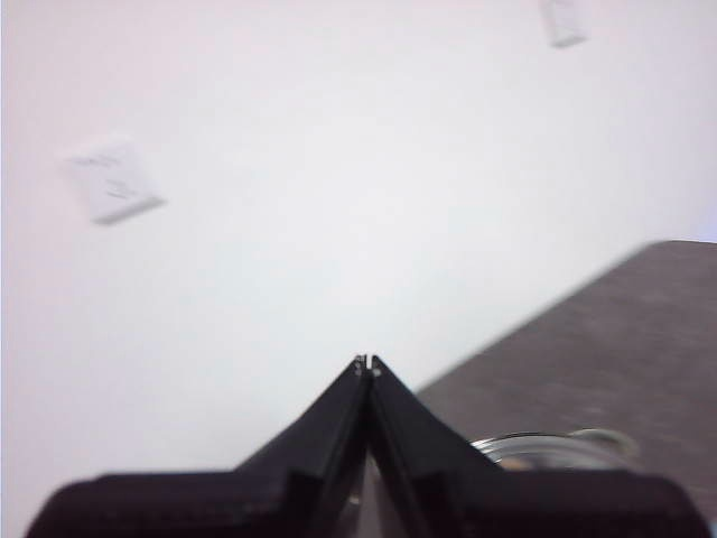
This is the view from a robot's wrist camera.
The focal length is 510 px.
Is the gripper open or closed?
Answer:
The gripper looks closed, with its fingertips together.
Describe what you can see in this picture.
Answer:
Dark gripper fingers are in front of a shiny round metallic object on a grey-brown surface, with a white wall behind that has two white plates on it.
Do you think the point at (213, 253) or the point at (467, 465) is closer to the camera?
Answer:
The point at (467, 465)
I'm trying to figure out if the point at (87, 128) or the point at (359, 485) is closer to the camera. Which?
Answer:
The point at (359, 485)
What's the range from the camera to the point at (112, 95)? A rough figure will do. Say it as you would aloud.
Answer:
Sixty-six centimetres
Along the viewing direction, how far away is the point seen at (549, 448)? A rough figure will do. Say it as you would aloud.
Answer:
Fifty-one centimetres
